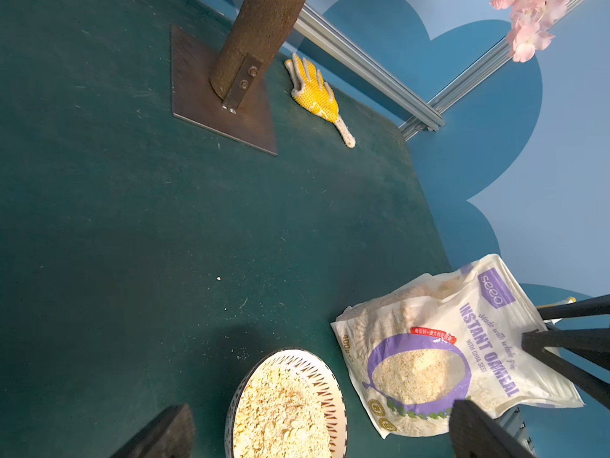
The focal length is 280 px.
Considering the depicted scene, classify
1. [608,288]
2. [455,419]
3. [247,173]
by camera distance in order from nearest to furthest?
[455,419] → [247,173] → [608,288]

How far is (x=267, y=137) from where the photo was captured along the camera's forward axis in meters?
0.415

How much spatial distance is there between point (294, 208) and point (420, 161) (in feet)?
1.766

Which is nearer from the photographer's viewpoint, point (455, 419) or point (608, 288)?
point (455, 419)

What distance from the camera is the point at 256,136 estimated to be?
0.402 metres

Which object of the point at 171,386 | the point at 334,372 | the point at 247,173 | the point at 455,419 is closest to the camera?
the point at 455,419

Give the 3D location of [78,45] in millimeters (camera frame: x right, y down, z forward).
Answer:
(-217, -165, 298)

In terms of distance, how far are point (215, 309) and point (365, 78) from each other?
533mm

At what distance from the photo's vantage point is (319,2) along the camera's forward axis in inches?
19.89

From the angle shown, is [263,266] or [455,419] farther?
[263,266]

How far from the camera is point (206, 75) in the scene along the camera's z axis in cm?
38.5

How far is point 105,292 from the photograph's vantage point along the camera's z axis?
22.7 cm

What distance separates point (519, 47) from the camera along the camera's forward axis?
0.333m

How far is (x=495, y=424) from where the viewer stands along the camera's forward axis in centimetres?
7.2

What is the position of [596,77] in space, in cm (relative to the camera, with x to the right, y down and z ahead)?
(58.2, -28.2, 54.9)

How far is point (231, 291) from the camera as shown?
291mm

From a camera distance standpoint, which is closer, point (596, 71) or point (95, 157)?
point (95, 157)

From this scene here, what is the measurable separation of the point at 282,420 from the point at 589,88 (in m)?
0.793

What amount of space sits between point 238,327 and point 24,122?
0.234m

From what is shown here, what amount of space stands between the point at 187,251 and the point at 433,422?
29.7 centimetres

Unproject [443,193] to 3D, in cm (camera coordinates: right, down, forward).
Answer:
(36.9, -8.6, 73.7)

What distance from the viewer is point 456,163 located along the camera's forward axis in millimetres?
720

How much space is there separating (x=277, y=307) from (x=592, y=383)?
27.7 cm
